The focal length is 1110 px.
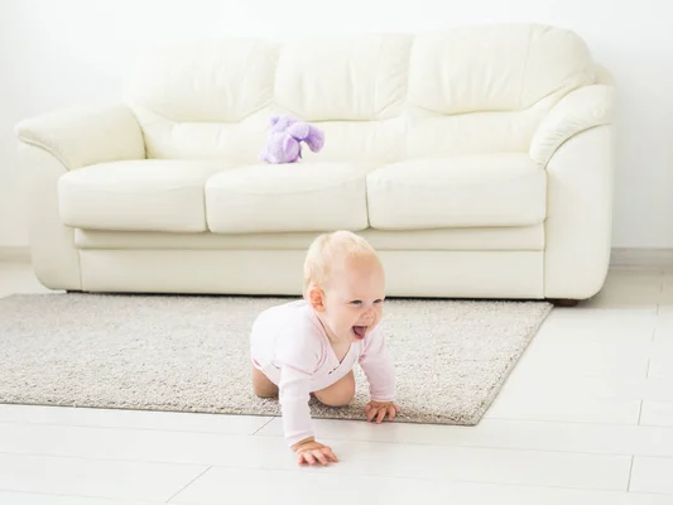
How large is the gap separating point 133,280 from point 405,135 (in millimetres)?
1108

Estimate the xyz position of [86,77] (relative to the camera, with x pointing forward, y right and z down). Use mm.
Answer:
(4712, -1053, -737)

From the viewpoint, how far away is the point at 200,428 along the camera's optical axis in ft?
7.56

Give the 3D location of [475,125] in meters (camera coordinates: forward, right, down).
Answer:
(3.99, 0.50, -0.45)

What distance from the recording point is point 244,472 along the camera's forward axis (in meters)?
2.02

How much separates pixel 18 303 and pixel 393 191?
1.34m

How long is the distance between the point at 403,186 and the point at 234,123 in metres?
1.04

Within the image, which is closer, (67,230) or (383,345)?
(383,345)

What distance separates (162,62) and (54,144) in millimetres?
676

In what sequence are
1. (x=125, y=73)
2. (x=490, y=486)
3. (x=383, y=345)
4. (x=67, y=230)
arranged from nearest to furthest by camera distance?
(x=490, y=486) < (x=383, y=345) < (x=67, y=230) < (x=125, y=73)

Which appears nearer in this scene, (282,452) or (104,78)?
(282,452)

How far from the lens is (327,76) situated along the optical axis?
164 inches

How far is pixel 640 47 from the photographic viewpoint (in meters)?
4.15

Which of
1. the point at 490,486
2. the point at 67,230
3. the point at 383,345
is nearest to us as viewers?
the point at 490,486

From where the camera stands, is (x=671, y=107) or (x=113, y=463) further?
(x=671, y=107)

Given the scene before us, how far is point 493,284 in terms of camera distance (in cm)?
351

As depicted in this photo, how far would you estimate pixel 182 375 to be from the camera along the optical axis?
2705mm

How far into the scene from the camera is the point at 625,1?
163 inches

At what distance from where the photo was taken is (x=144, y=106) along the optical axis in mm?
4344

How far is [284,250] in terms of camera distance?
3.68 m

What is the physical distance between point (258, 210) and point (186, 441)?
1458 mm

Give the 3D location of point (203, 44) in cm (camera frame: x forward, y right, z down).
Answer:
(437, -52, -81)

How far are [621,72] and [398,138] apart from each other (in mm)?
891
